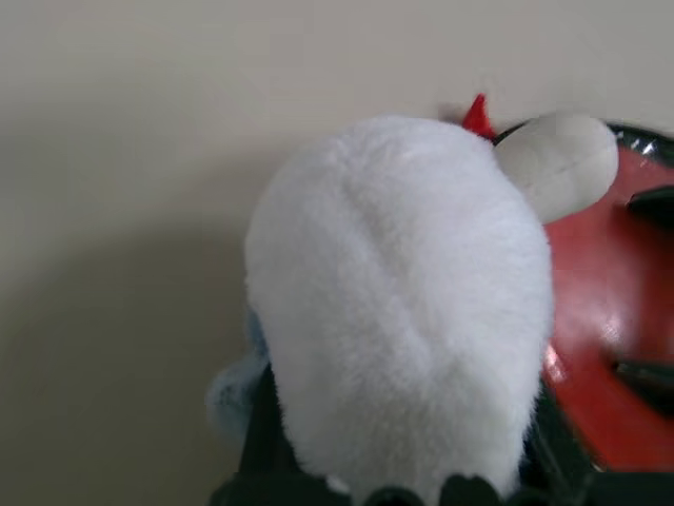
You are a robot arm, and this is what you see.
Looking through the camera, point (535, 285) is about 66 mm away.
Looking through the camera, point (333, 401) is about 60 mm away.
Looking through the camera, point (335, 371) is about 60 mm away.
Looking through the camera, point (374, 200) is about 65 mm away.
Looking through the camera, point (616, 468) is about 126 mm away.
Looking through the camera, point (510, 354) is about 60 mm away.
